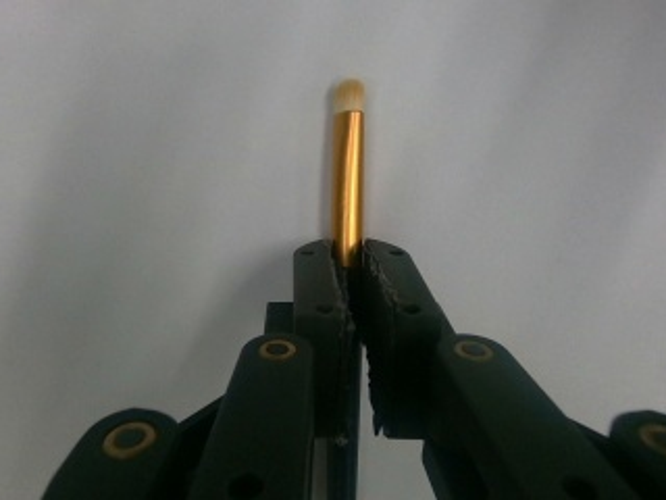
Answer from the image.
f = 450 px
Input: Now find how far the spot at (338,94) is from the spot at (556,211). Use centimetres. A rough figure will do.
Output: 7cm
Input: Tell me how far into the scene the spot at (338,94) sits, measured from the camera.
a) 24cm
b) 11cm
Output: b) 11cm
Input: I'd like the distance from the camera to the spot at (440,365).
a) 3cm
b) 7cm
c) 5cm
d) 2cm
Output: b) 7cm
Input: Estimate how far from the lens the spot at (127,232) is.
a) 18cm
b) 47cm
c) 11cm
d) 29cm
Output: c) 11cm
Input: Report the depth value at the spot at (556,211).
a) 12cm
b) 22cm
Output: a) 12cm
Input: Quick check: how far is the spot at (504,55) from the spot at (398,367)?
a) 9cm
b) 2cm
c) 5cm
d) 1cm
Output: a) 9cm
